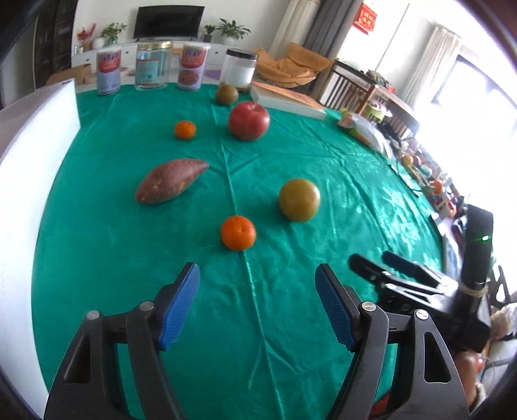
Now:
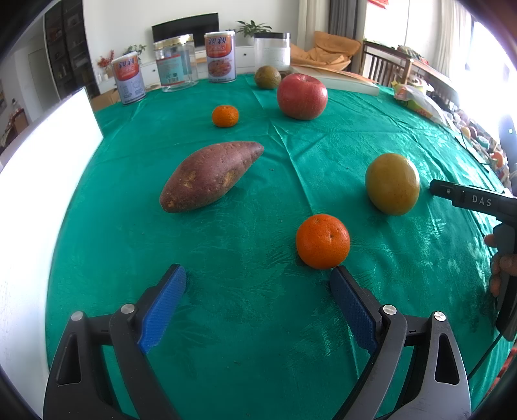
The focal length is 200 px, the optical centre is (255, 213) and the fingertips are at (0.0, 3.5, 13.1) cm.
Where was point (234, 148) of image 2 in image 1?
[189, 165]
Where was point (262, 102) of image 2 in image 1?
[216, 118]
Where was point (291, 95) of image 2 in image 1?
[239, 120]
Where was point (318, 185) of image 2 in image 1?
[244, 194]
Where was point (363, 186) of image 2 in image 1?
[277, 199]
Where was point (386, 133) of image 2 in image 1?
[314, 157]
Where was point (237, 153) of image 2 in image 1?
[190, 168]
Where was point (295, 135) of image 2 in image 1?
[235, 154]
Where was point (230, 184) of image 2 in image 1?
[183, 188]
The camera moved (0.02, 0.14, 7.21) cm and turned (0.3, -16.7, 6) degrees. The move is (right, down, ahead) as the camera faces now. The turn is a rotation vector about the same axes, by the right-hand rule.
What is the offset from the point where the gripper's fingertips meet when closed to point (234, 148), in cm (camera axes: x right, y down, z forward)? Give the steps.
In image 1: (189, 165)
Lens distortion: small
With the camera's turn undone = (189, 165) rotated by (-0.3, 16.7, -6) degrees = (245, 172)
Shift in y = 172 − 148 = 24 px
Pixels from centre = 172 − 213 = -41 px
Depth = (focal length × move down − pixels from centre × move ahead) / shift = (200 × 0.14 − (-41) × 7.21) / 24 = (28 − (-295.61)) / 24 = 323.61 / 24 = 13.5 cm
Right of the camera = (x − centre x) × depth / focal length = (234 − 255) × 13.5 / 200 = -1.4 cm
Down from the camera = (y − centre y) × depth / focal length = (148 − 213) × 13.5 / 200 = -4.4 cm
From the fingertips = (right, down, depth) − fingertips = (-1.4, -4.4, 13.5) − (0.0, 3.5, 13.1) = (-1.4, -7.9, 0.4) cm
Would closing now pinch that exact spot? no
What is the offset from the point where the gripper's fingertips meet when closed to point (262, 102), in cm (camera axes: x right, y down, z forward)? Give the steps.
In image 1: (216, 118)
Lens distortion: too large to triangulate
Estimated depth ≈ 27.4 cm
Right of the camera ≈ 1.0 cm
Down from the camera ≈ -17.0 cm
From the fingertips = (right, down, depth) − fingertips = (1.0, -17.0, 27.4) − (0.0, 3.5, 13.1) = (1.0, -20.5, 14.3) cm
Would closing now pinch that exact spot? no
